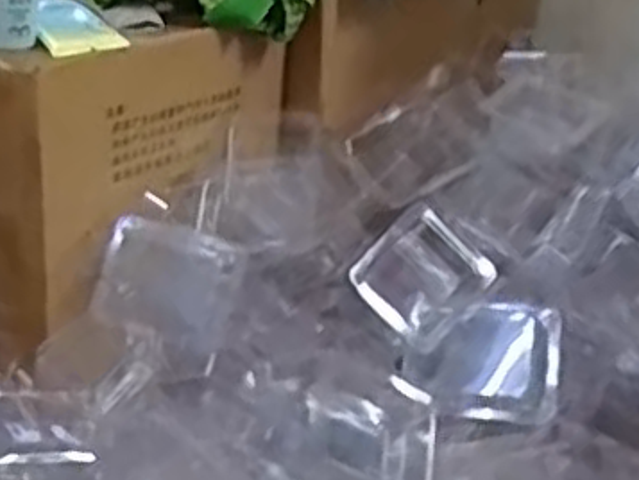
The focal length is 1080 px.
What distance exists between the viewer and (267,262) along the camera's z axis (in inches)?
29.67

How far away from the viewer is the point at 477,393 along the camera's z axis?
722mm

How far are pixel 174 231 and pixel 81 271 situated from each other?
0.080 m

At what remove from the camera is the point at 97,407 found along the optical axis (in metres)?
0.685

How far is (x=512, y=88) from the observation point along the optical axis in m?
0.842

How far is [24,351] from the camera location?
73.8cm

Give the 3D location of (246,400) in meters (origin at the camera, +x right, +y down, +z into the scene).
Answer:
(-0.048, 0.102, 0.684)

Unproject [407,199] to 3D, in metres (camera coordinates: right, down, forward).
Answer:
(0.061, -0.029, 0.804)

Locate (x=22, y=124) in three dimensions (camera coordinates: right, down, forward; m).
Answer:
(-0.200, -0.078, 0.705)

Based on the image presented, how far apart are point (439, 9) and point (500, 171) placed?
210mm

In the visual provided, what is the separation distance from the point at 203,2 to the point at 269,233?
0.181m

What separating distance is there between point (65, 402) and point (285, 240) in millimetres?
197

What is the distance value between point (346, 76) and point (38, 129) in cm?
29.8

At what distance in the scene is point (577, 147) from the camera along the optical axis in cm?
83.4

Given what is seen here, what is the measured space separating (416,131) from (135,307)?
0.877 ft

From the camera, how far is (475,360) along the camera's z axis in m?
0.731

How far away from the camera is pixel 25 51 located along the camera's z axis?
73.4cm

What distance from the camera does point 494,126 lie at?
32.46 inches
